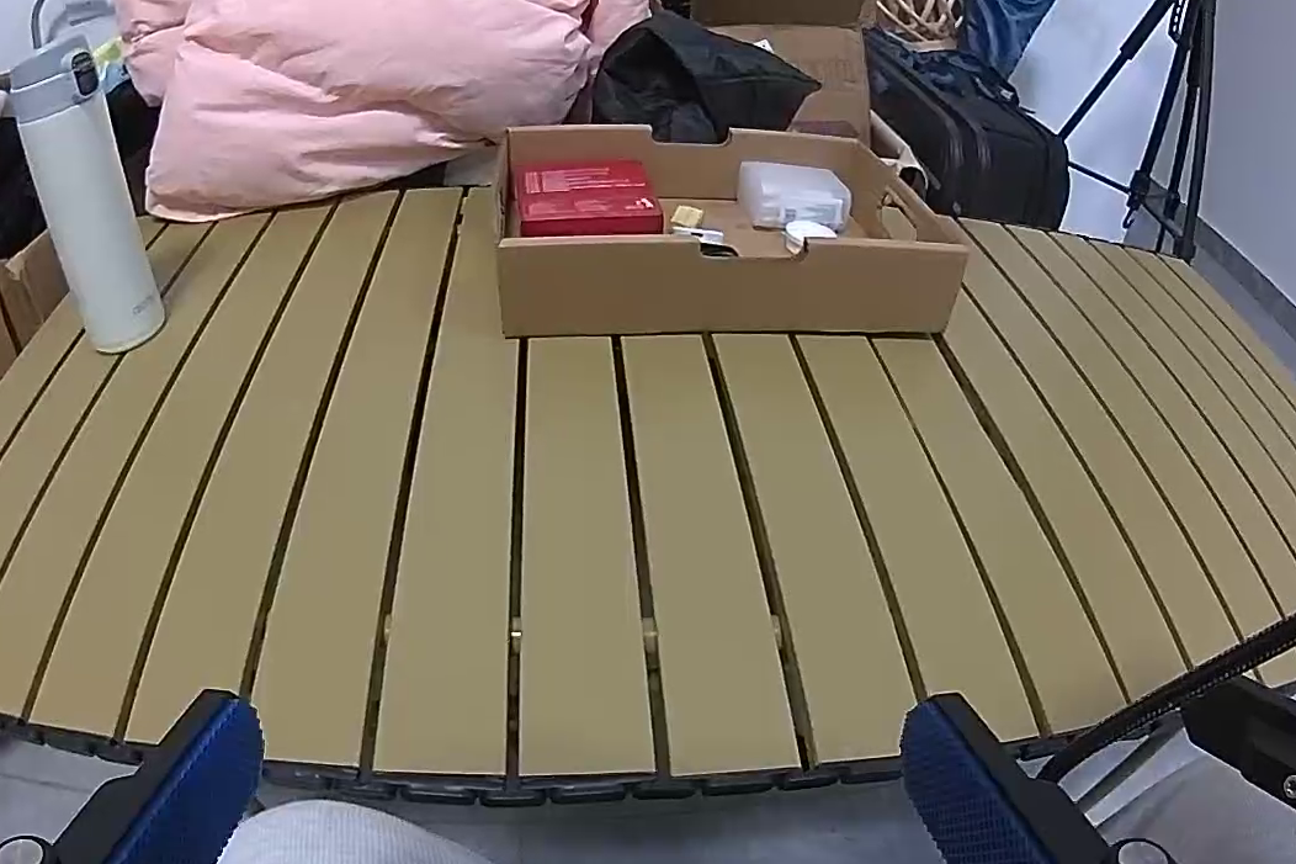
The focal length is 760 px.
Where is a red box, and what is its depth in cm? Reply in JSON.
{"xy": [585, 195], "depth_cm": 52.0}
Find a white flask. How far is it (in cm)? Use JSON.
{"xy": [86, 211], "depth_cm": 38.2}
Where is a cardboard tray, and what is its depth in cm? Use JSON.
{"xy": [727, 291], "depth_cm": 44.2}
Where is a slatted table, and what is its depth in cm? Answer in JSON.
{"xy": [585, 494], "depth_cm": 36.9}
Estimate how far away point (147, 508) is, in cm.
35.7
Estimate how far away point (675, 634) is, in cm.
31.4
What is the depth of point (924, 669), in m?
0.30
